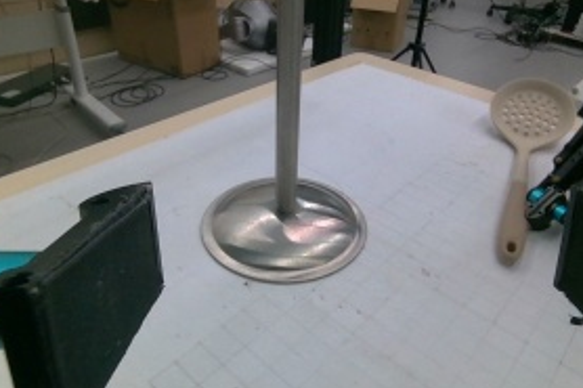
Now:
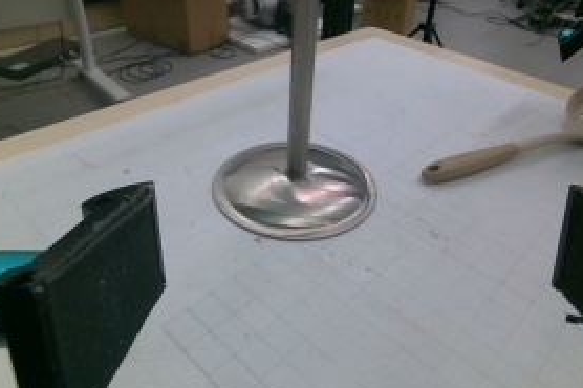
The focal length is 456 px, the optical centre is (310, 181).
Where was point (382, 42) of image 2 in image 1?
[371, 69]
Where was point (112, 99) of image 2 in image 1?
[104, 125]
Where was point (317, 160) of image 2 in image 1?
[306, 196]
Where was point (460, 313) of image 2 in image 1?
[453, 357]
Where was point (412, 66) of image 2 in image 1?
[400, 92]
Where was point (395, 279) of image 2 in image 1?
[386, 322]
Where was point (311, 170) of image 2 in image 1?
[300, 207]
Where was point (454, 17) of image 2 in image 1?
[443, 34]
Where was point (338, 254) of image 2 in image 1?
[328, 297]
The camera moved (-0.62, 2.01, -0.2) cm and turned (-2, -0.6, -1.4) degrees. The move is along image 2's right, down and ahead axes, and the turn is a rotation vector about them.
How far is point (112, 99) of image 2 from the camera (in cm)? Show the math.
Same point in image 1: (104, 125)
Lens distortion: small
Without the rotation = (104, 125) rotated by (2, 0.6, 1.4) degrees = (110, 104)
Disparity in y = 104 − 99 = 5 px, too small to triangulate
Depth ≈ 177.1 cm
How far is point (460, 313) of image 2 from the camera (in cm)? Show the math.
Same point in image 1: (453, 357)
Lens distortion: small
Without the rotation = (453, 357) rotated by (2, 0.6, 1.4) degrees = (452, 343)
Disparity in y = 343 − 313 = 30 px
Pixels from centre = 343 − 181 = 162 px
Depth = (focal length × move down − pixels from centre × move ahead) ÷ disparity = (456 × 2.01 − 162 × (-0.2)) ÷ 30 = (916.56 − (-32.4)) ÷ 30 = 948.96 ÷ 30 = 31.6 cm
